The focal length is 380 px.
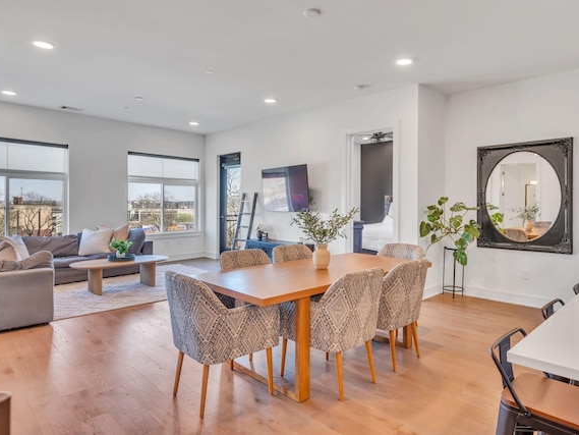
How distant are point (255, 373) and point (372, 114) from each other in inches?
154

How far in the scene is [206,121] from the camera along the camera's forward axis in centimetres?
734

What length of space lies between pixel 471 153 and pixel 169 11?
4.12 m

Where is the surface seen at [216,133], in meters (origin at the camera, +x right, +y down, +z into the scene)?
(-1.60, -1.83, 8.44)

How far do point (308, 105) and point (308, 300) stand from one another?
14.0 ft

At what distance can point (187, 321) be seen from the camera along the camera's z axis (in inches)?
89.0

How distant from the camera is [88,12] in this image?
316 centimetres

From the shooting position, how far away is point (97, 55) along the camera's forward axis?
13.4 feet

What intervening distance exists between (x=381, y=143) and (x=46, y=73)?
21.6ft

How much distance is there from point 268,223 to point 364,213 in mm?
2702

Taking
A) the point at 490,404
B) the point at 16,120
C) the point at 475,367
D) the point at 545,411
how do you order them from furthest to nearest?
the point at 16,120 → the point at 475,367 → the point at 490,404 → the point at 545,411

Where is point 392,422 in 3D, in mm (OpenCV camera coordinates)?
(600, 1191, 2223)

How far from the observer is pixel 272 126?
275 inches

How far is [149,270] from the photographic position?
5794 millimetres

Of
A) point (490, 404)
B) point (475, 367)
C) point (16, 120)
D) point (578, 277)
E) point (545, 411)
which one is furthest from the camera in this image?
point (16, 120)

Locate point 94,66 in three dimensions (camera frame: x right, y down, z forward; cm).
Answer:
(-223, -172, 443)

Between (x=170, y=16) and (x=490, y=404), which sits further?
(x=170, y=16)

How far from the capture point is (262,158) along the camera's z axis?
7223 millimetres

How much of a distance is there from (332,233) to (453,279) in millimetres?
3043

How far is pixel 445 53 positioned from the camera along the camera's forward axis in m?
3.88

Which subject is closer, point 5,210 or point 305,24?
point 305,24

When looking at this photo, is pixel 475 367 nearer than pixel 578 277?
Yes

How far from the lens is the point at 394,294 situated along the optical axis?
2.82 metres
